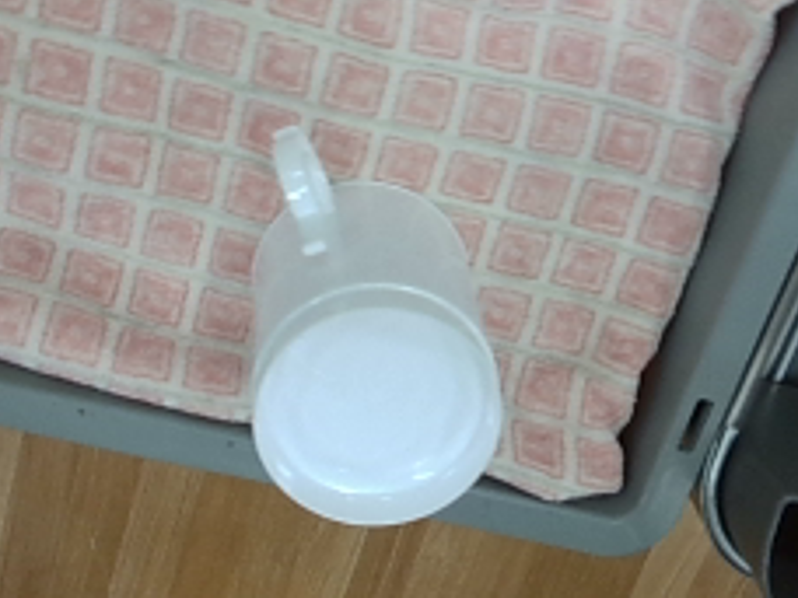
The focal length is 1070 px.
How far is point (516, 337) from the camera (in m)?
0.362
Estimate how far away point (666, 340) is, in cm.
36.6
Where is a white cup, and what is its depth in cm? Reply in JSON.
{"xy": [376, 379], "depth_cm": 27.7}
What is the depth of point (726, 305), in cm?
33.9
